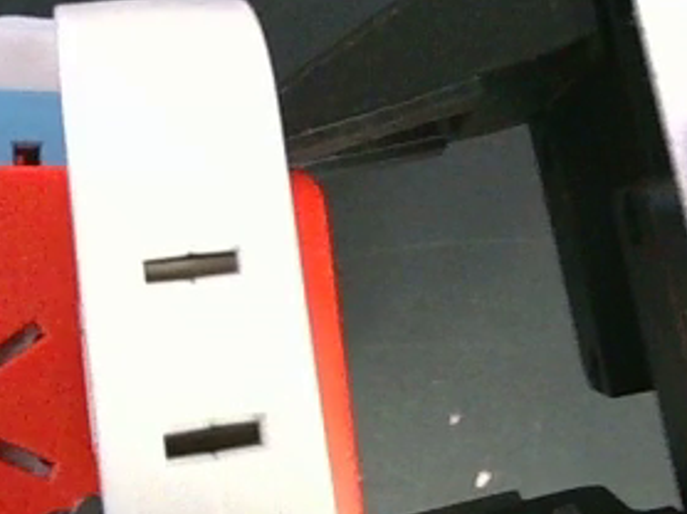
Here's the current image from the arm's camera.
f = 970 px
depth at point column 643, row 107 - 126 millimeters
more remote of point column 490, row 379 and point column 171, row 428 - Point column 490, row 379
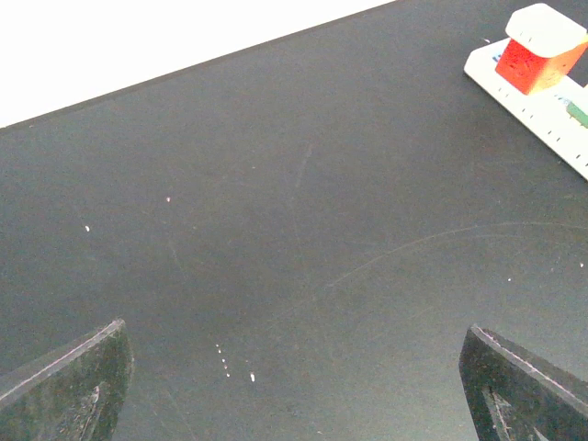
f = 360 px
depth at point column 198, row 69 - 500 millimeters
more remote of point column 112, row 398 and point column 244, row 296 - Point column 244, row 296
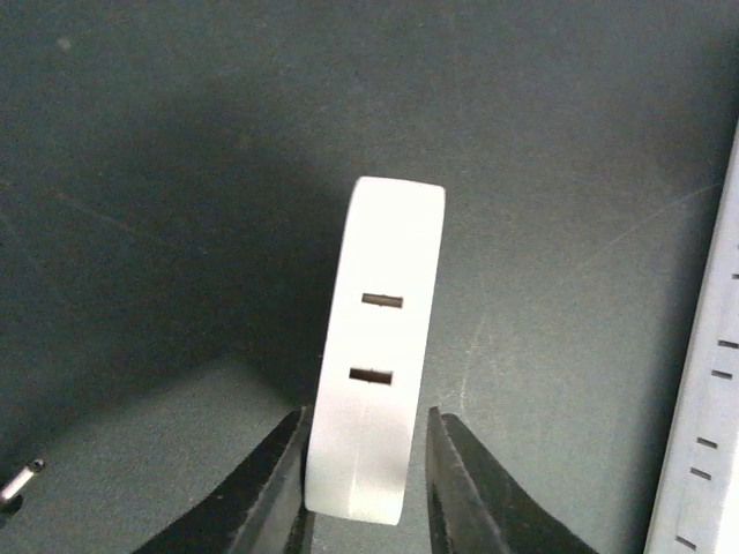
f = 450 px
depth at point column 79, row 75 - 99 millimeters
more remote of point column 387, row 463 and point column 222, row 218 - Point column 222, row 218
